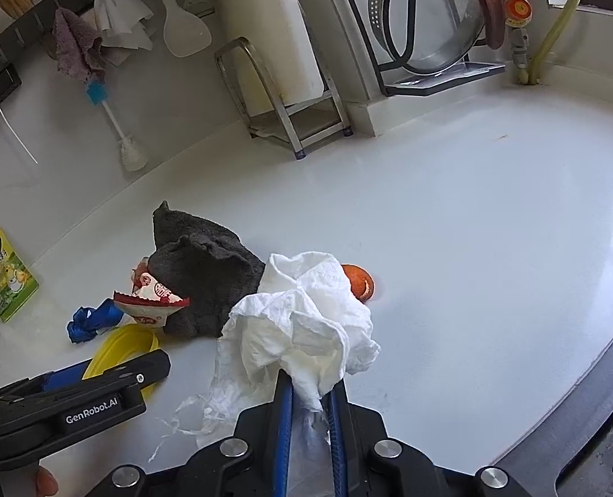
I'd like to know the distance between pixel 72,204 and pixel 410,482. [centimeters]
I get 64cm.
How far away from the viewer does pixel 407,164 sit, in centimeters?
31cm.
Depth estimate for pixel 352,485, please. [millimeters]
Depth: 60mm.
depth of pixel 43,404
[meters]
Somewhere near 0.10m.
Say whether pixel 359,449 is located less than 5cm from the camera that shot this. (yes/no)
no
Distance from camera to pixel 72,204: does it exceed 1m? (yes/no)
no
